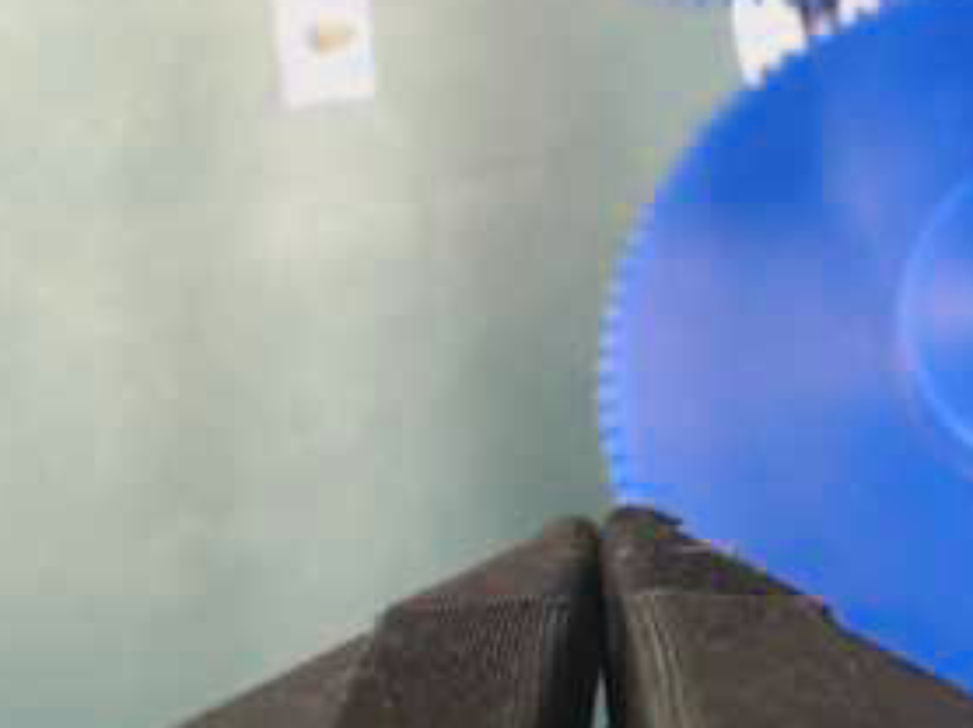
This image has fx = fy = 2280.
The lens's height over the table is 33.5 cm.
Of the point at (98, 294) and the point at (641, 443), the point at (641, 443) is higher.
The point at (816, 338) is 5.2 cm above the table.
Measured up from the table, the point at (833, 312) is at 5.3 cm.
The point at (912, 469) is 5.1 cm above the table.
